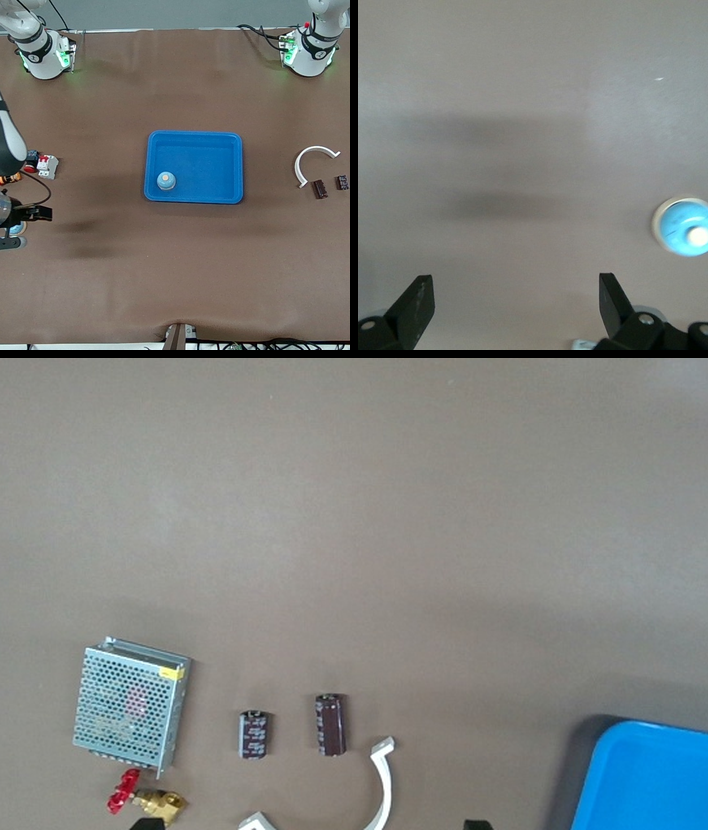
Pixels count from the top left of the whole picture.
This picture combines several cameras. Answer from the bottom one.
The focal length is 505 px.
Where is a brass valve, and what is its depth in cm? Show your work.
Location: (143, 796)
Edges: (137, 790), (178, 813)
Apparent span = √((178 − 137)² + (813 − 790)²) = 47 px
Real span ≈ 5.4 cm
Distance = focal length × real span / apparent span = 505 × 5.4 / 47 = 58.0 cm
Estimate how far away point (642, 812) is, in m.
0.551
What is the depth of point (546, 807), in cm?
55.8
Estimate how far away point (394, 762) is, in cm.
55.9
